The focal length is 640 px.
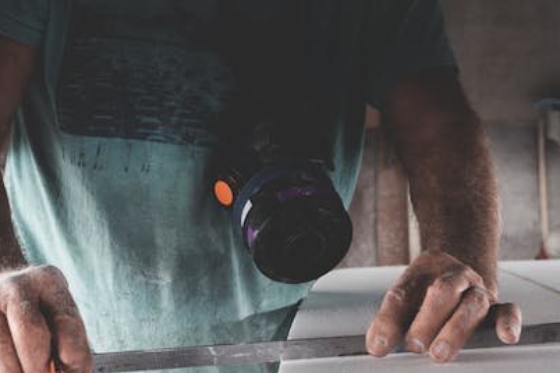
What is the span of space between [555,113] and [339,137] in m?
2.37

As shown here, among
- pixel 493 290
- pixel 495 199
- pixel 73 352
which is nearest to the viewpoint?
pixel 73 352

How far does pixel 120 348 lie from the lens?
1.02m

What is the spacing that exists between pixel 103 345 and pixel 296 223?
50 cm

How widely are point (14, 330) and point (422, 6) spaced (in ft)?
2.96

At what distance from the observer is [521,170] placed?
3.48m

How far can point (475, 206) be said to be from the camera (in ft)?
3.46

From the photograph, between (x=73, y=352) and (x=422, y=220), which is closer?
(x=73, y=352)

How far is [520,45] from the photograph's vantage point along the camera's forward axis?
11.5 feet

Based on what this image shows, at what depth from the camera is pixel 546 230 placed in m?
3.44

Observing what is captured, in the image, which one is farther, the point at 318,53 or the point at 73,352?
the point at 318,53

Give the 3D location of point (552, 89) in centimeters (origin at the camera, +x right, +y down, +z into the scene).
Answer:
(145, -51, 348)

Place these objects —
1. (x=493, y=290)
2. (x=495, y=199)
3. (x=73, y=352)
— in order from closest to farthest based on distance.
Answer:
1. (x=73, y=352)
2. (x=493, y=290)
3. (x=495, y=199)

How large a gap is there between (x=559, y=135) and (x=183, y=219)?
2640mm

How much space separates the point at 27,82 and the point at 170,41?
0.77 ft

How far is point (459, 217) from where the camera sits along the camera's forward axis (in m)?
1.04

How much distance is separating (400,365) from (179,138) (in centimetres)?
52

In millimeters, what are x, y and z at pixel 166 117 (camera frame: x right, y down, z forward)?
(-179, -107, 1016)

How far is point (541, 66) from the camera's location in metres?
3.50

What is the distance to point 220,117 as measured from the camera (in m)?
1.05

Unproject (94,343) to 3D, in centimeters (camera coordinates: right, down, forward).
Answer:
(-31, 26, 104)

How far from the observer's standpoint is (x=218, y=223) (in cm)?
104

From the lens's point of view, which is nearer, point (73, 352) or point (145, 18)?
point (73, 352)
